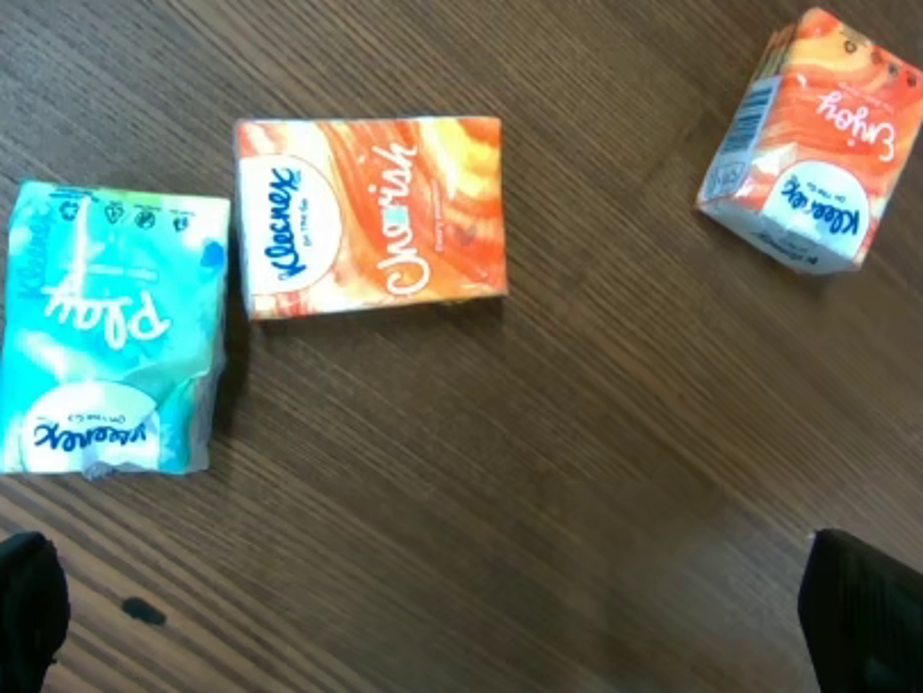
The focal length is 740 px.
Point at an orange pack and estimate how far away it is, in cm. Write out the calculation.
Location: (370, 192)
Edge pixels: (243, 220), (503, 210)
Apparent size = sqrt((503 - 243)**2 + (220 - 210)**2) = 260 px
Actual size ~ 7.0 cm
Depth = focal length * actual size / apparent size = 740 * 7.0 / 260 = 19.9 cm
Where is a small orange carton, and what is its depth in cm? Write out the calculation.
Location: (810, 160)
Edge pixels: (768, 251), (868, 41)
Apparent size = sqrt((868 - 768)**2 + (251 - 41)**2) = 233 px
Actual size ~ 7.5 cm
Depth = focal length * actual size / apparent size = 740 * 7.5 / 233 = 23.8 cm
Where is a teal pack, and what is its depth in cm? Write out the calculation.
Location: (117, 251)
Edge pixels: (100, 472), (124, 192)
Apparent size = sqrt((124 - 100)**2 + (472 - 192)**2) = 281 px
Actual size ~ 6.7 cm
Depth = focal length * actual size / apparent size = 740 * 6.7 / 281 = 17.6 cm
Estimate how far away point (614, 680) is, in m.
0.251
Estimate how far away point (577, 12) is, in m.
0.245
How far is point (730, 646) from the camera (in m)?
0.263
